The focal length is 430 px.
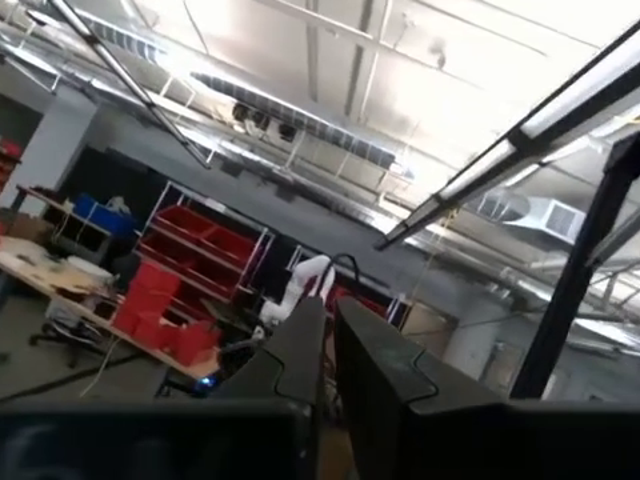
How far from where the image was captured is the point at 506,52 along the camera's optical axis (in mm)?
2641

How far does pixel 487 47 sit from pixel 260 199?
284.4 cm

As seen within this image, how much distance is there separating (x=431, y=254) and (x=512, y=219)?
119.3 cm

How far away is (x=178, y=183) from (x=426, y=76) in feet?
9.563

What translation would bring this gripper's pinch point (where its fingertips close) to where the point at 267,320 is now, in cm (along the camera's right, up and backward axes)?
(-30.4, -43.5, -231.1)

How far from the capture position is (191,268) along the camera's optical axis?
432.6 cm

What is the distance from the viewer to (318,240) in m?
4.811

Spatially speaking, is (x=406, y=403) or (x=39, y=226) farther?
(x=39, y=226)

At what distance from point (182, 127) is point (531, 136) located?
13.028 feet

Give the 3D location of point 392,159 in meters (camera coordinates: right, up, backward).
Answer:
(0.664, 0.745, -4.051)

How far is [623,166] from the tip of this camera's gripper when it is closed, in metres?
0.846

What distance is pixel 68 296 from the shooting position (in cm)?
224.7

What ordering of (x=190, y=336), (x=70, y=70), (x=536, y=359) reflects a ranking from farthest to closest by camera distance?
(x=70, y=70) → (x=190, y=336) → (x=536, y=359)

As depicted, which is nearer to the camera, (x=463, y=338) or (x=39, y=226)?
(x=39, y=226)

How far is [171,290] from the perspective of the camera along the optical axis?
91.41 inches

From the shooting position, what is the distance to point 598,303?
4816 millimetres

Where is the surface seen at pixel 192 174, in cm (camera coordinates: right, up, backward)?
(-144.7, 74.6, -481.4)

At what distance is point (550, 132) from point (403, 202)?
123.05 inches

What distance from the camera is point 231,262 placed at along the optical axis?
4.374m

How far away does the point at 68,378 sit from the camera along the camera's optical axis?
9.981 ft

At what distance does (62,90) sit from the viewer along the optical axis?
470.2cm

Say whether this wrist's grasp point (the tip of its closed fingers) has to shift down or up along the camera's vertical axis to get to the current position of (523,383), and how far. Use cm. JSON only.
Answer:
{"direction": "down", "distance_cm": 22.3}

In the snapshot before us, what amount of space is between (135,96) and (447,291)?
406.6cm

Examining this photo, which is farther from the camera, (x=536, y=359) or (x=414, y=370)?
(x=536, y=359)

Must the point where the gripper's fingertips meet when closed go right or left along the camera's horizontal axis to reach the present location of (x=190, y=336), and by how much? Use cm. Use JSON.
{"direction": "left", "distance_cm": 69.5}

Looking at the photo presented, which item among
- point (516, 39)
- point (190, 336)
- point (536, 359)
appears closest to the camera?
point (536, 359)

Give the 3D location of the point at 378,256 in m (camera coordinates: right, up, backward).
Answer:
(0.635, -0.187, -4.860)
